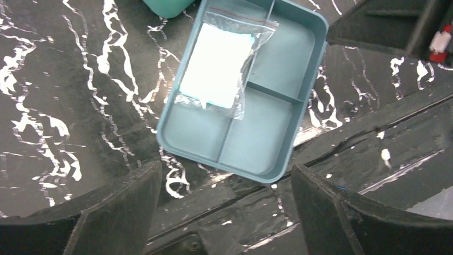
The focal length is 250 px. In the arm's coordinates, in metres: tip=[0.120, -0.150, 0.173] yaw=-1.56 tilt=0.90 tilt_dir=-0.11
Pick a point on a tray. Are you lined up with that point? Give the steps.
Tray: at (244, 146)
Spot straight below the gripper: (208, 154)
Error right in the picture ≈ 0.046 m
Error up in the picture ≈ 0.010 m
Picture right, in the arm's axes = (cos(yaw), sin(yaw)) = (cos(-1.56), sin(-1.56)) = (0.011, -1.000)
Picture up, in the arm's axes = (-sin(yaw), cos(yaw)) = (1.000, 0.011)
Move = error right × picture right + error up × picture up = 0.046 × (0.011, -1.000) + 0.010 × (1.000, 0.011) = (0.011, -0.046) m
Goal = tip + move = (0.120, -0.150) + (0.011, -0.046) = (0.131, -0.196) m
Length of the move = √(0.011² + (-0.046)²) = 0.047 m
Lined up (within 0.02 m)? 0.047 ≥ 0.02, so no
